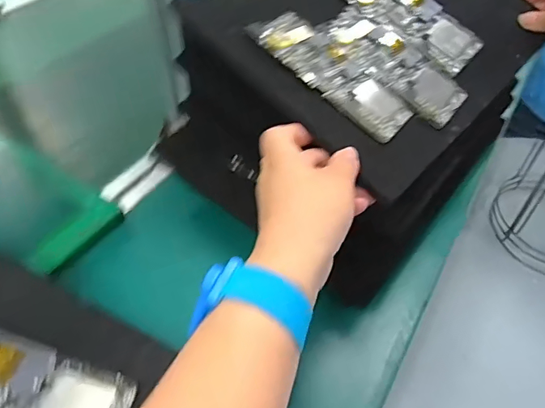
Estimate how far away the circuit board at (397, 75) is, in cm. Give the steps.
Edge pixels: (338, 15), (455, 113)
True span ≈ 15.5 cm
Span in pixels = √((455 - 338)² + (113 - 15)²) = 153 px
Focal length ≈ 460 px
Distance from the camera = focal length × true span / span in pixels = 460 × 15.5 / 153 = 46.6 cm
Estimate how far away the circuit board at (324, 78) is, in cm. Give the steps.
Edge pixels: (256, 22), (394, 137)
True span ≈ 16.4 cm
Span in pixels = √((394 - 256)² + (137 - 22)²) = 180 px
Distance from the camera = focal length × true span / span in pixels = 460 × 16.4 / 180 = 41.9 cm
